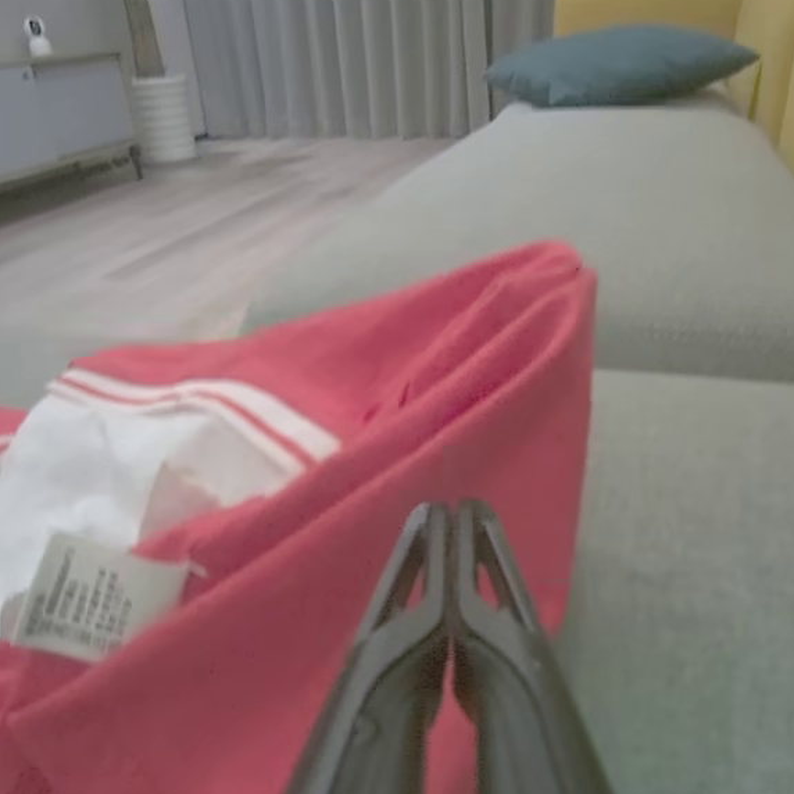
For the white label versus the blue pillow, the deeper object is the blue pillow.
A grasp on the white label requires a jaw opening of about 27 mm.
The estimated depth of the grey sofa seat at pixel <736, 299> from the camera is 520 mm.
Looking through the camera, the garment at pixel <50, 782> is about 139 mm away.
